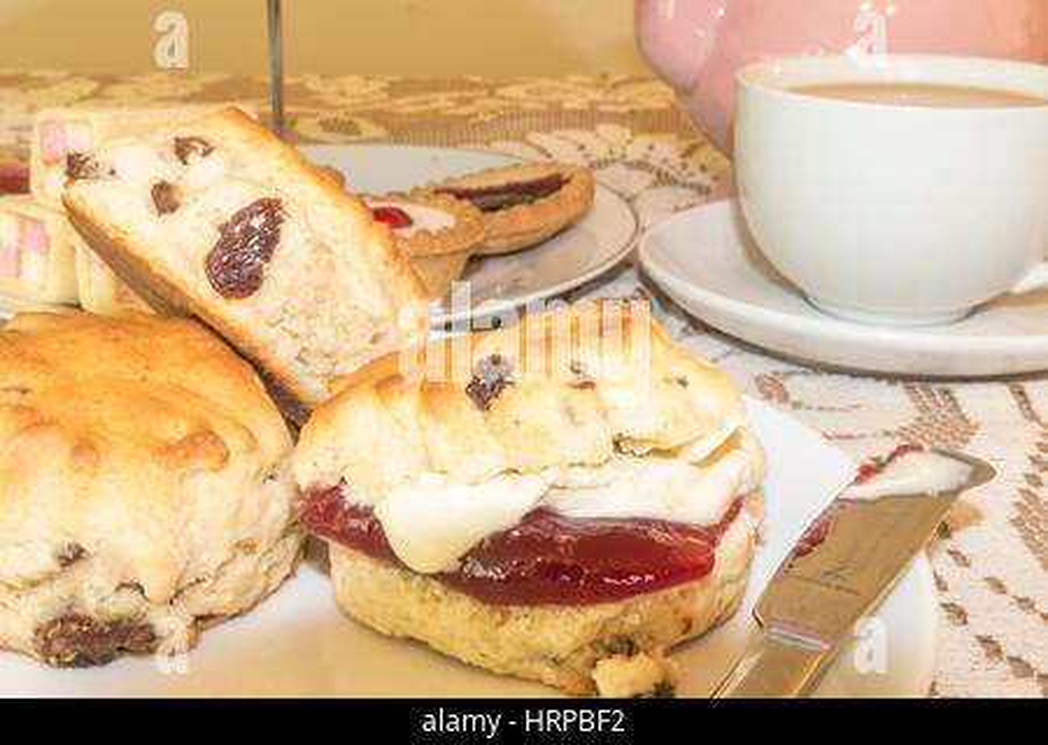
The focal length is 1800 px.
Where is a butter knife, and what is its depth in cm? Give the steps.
Location: (844, 573)
Edges: (732, 697), (953, 452)
Size in pixels = sqrt((953 - 732)^2 + (697 - 452)^2) = 330 px
Physical size ≈ 5.3 cm
Distance from the camera = focal length * physical size / size in pixels = 1800 * 5.3 / 330 = 28.9 cm
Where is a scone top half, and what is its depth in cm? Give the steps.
Location: (527, 434)
Edges: (294, 462), (741, 410)
Size in pixels = sqrt((741 - 294)^2 + (462 - 410)^2) = 450 px
Physical size ≈ 7.3 cm
Distance from the camera = focal length * physical size / size in pixels = 1800 * 7.3 / 450 = 29.2 cm
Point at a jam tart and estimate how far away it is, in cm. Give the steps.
Location: (522, 201)
Edges: (429, 189), (592, 196)
Size in pixels = sqrt((592 - 429)^2 + (196 - 189)^2) = 163 px
Physical size ≈ 4.5 cm
Distance from the camera = focal length * physical size / size in pixels = 1800 * 4.5 / 163 = 49.7 cm
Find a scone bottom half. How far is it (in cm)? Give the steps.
Location: (541, 499)
Edges: (299, 480), (760, 513)
Size in pixels = sqrt((760 - 299)^2 + (513 - 480)^2) = 462 px
Physical size ≈ 7.5 cm
Distance from the camera = focal length * physical size / size in pixels = 1800 * 7.5 / 462 = 29.2 cm
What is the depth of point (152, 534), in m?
0.287
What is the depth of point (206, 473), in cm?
29.4
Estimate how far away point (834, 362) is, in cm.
39.5
